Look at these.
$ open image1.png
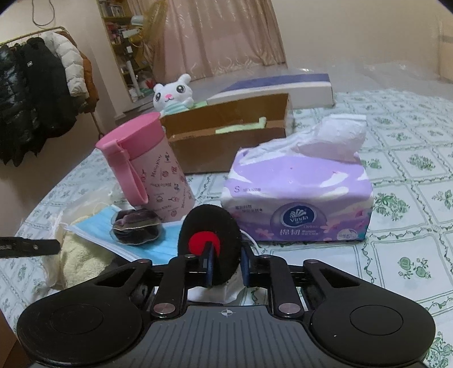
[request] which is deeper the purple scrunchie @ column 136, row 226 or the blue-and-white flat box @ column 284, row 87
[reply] blue-and-white flat box
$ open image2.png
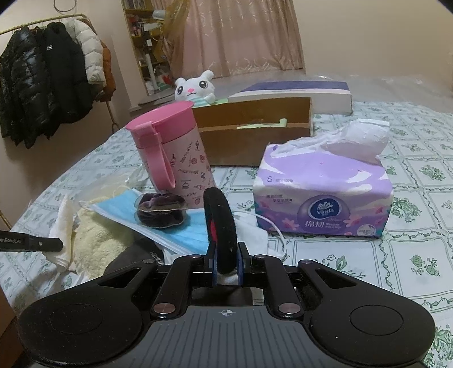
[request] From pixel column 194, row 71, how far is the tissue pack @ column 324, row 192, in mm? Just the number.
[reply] 2338
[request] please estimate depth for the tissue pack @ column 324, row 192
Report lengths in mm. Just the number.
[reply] 172
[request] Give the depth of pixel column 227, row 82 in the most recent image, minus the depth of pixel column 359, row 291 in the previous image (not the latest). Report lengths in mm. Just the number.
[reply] 1545
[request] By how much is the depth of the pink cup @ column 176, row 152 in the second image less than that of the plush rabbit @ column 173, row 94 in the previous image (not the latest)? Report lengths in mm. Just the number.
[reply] 332
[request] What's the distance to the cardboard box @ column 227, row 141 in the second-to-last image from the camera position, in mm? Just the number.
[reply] 306
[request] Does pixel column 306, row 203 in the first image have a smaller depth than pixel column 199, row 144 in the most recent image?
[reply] yes
